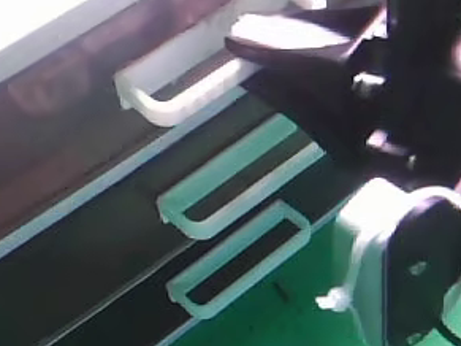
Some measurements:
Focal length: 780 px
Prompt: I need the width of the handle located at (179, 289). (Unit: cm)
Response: about 3.4 centimeters

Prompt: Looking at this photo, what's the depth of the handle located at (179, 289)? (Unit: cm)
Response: about 51.0 centimeters

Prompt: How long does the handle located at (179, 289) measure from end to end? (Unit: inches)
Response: about 4.1 inches

